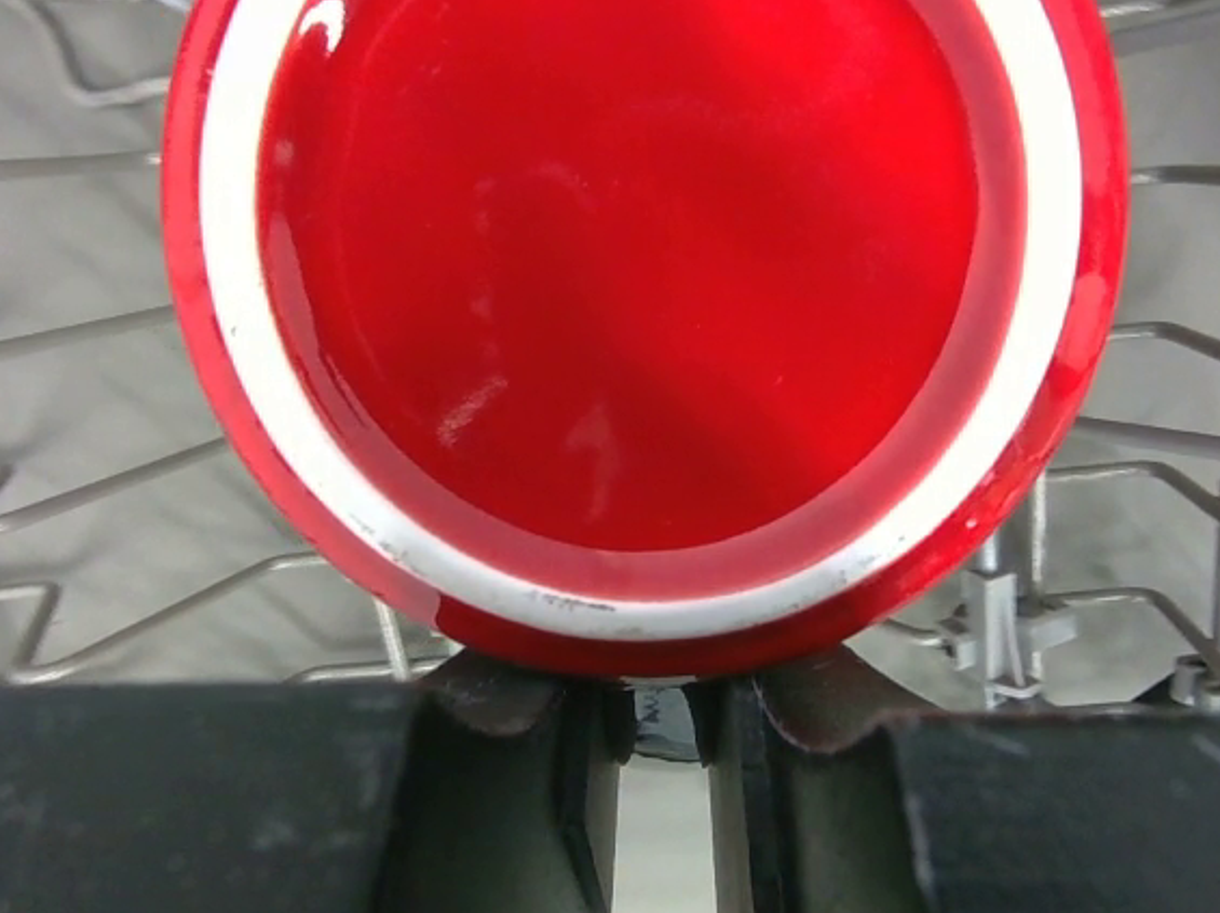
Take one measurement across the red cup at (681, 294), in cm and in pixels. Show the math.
Physical span ~ 9.3 cm
Edges: (175, 294), (1115, 294)
Apparent span = 1115 - 175 = 940 px
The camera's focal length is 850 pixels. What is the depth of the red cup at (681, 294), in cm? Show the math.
Distance = focal length * physical span / apparent span = 850 * 9.3 / 940 = 8.4 cm
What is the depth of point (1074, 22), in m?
0.078
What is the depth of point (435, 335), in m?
0.089
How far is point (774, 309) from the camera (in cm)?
8.8
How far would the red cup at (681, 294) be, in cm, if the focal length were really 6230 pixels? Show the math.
Distance = focal length * physical span / apparent span = 6230 * 9.3 / 940 = 61.6 cm
